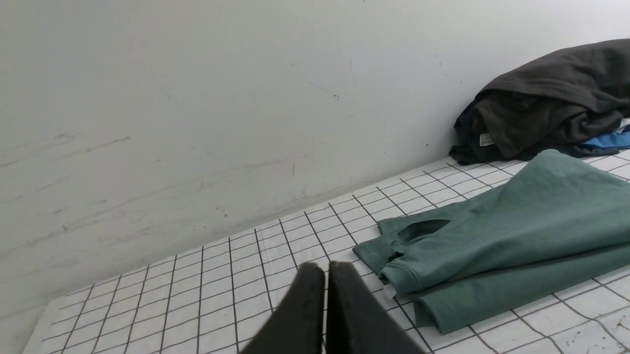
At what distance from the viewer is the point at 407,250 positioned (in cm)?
53.6

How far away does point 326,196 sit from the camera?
2.738 ft

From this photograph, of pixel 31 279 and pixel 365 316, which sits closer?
pixel 365 316

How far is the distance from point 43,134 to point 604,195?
76.7cm

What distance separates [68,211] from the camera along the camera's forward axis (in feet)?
2.335

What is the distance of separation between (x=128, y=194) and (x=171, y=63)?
226 mm

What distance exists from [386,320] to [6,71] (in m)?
0.714

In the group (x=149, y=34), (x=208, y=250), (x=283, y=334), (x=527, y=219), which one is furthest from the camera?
(x=208, y=250)

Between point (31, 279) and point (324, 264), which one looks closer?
point (324, 264)

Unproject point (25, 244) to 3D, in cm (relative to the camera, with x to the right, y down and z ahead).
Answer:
(-46.5, 9.8, 71.1)

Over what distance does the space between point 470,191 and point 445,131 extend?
178 millimetres

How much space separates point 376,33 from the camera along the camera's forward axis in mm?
744

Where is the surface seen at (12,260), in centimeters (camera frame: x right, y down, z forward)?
(-49.0, 12.6, 71.5)

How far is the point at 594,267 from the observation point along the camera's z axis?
1.542ft

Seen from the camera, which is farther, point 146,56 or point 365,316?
point 146,56

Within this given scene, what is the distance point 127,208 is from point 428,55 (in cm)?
57.9

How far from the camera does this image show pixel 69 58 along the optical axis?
631 mm

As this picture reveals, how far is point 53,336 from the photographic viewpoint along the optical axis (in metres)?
0.639

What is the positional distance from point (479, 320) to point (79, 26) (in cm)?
63.2

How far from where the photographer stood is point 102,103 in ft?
2.183

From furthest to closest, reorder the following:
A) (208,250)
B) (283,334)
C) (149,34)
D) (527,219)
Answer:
(208,250) → (149,34) → (527,219) → (283,334)

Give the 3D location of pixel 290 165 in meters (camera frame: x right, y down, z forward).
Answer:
(-0.049, -0.030, 0.792)

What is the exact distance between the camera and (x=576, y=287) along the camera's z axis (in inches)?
18.40
